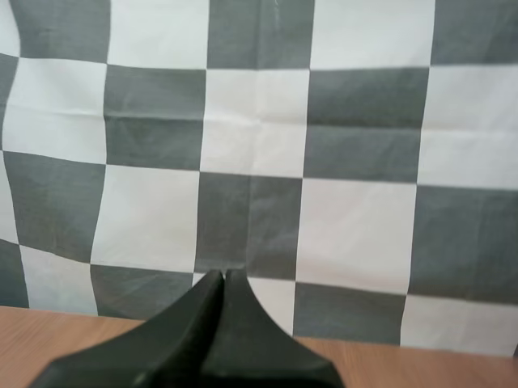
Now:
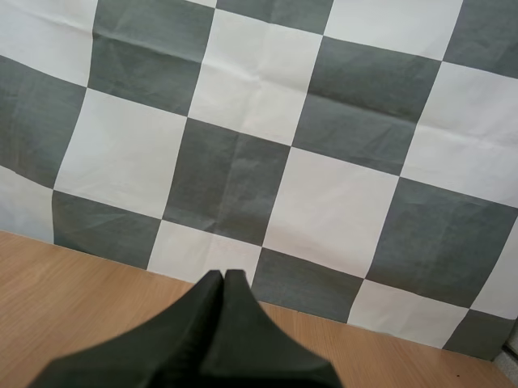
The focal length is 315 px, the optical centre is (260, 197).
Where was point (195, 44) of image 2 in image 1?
[194, 104]
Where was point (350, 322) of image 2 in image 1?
[403, 344]
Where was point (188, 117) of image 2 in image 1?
[200, 171]
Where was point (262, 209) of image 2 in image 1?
[288, 244]
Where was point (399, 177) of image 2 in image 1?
[416, 185]
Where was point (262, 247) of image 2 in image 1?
[296, 282]
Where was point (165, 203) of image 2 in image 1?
[194, 256]
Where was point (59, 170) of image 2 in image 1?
[93, 244]
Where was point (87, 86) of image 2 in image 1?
[106, 163]
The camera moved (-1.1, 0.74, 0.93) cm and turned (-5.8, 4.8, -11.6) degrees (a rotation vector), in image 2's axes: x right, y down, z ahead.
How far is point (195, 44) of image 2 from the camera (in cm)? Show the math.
Same point in image 1: (194, 104)
Lens distortion: small
With the camera's turn undone = (194, 104) rotated by (5.8, -4.8, 11.6) degrees = (188, 51)
Shift in x = 188 - 195 = -7 px, too small to triangulate
Depth: about 43.9 cm
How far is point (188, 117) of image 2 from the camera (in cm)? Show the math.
Same point in image 1: (200, 171)
Lens distortion: small
With the camera's turn undone = (200, 171) rotated by (5.8, -4.8, 11.6) degrees = (181, 123)
Shift in x = 181 - 188 = -7 px, too small to triangulate
Depth: about 45.1 cm
